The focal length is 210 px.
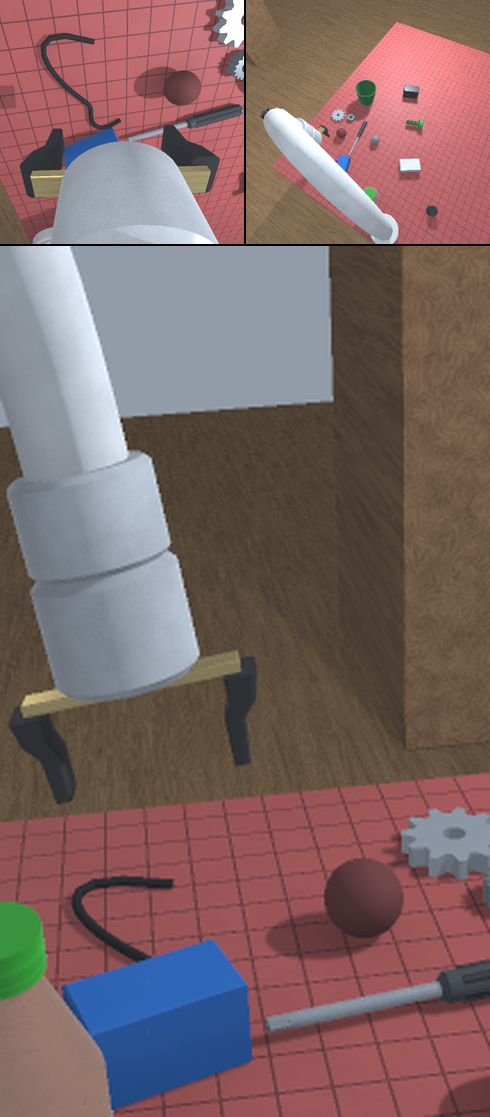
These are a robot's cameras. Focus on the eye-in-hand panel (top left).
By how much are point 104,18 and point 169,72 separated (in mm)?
100

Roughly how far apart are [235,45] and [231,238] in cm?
53.0

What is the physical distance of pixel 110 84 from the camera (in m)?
0.249

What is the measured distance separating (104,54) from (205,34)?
113mm

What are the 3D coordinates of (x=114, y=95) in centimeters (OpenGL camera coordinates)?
(-1.0, 3.3, -25.9)

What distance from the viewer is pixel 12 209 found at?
4.075ft

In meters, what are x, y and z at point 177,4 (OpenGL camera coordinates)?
(0.054, 0.117, -0.221)

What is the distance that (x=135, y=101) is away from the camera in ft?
0.896

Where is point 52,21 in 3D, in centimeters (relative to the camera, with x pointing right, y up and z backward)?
(-6.6, 9.6, -19.6)

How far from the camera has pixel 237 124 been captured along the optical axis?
345 mm

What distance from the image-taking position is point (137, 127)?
0.973ft

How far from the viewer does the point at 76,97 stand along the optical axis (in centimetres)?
24.2

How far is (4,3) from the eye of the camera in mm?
177

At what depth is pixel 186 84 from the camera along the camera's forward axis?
235 millimetres

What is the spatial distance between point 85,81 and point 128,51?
57 millimetres

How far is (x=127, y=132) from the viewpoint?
0.298 m
